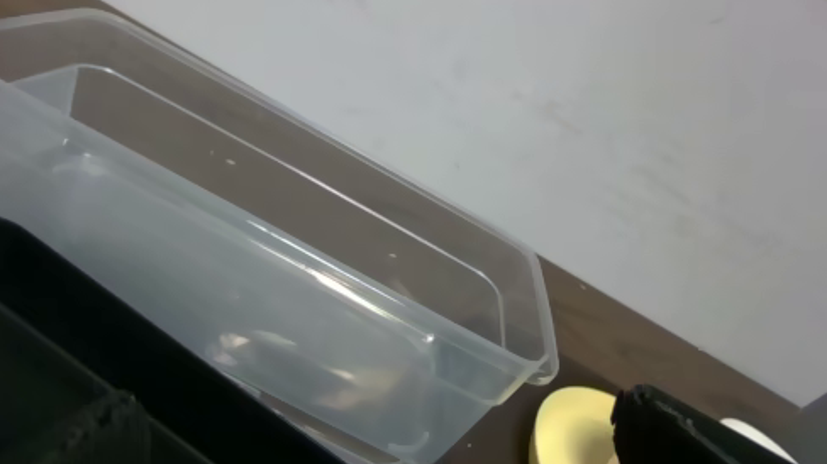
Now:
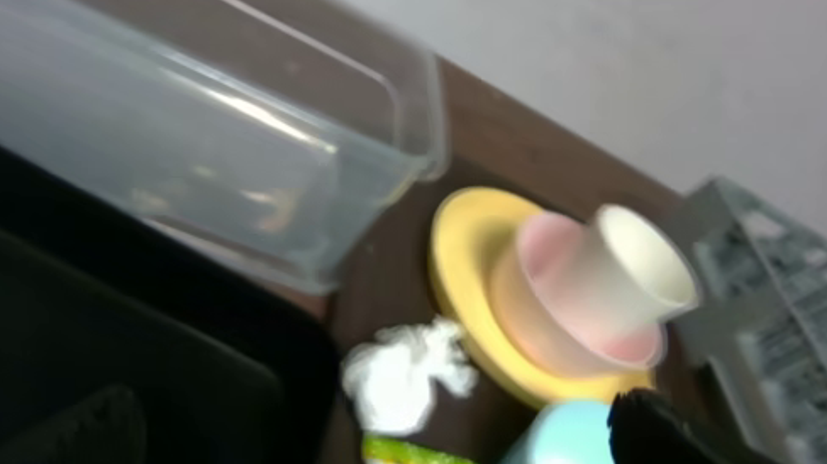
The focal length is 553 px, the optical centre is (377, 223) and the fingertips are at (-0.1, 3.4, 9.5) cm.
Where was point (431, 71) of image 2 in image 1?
[537, 274]
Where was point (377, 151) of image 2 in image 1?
[480, 347]
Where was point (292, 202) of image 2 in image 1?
[388, 388]
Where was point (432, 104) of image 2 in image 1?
[541, 306]
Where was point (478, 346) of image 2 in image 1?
out of view
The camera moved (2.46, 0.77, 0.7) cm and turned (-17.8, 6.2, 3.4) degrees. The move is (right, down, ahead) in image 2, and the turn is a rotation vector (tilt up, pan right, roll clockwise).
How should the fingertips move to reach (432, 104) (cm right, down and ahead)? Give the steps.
In image 1: (541, 306)
Lens distortion: small
With the camera's turn undone = (541, 306) rotated by (17.8, -6.2, -3.4) degrees = (477, 125)
Disparity in x = 477 - 432 = 45 px
Pixels from centre = 477 - 377 = 100 px
Depth = (focal length · move right - pixels from centre · move ahead) / disparity = (553 · 2.46 - 100 · 0.7) / 45 = (1360.38 - 70) / 45 = 1290.38 / 45 = 28.7 cm
Right of the camera = (x - centre x) · depth / focal length = (432 - 377) · 28.7 / 553 = 2.9 cm
Down from the camera = (y - centre y) · depth / focal length = (104 - 223) · 28.7 / 553 = -6.2 cm
From the fingertips = (right, down, depth) - fingertips = (2.9, -6.2, 28.7) - (-0.1, 3.4, 9.5) = (3.0, -9.6, 19.2) cm
Between the fingers? no
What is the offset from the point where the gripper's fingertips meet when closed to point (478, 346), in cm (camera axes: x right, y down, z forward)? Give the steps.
In image 1: out of view, so can't triangulate
Depth by eye ≈ 32.7 cm
Right of the camera = (x - centre x) · depth / focal length = (478 - 377) · 32.7 / 553 = 6.0 cm
Down from the camera = (y - centre y) · depth / focal length = (346 - 223) · 32.7 / 553 = 7.3 cm
From the fingertips = (right, down, depth) - fingertips = (6.0, 7.3, 32.7) - (-0.1, 3.4, 9.5) = (6.1, 3.9, 23.2) cm
Between the fingers? no
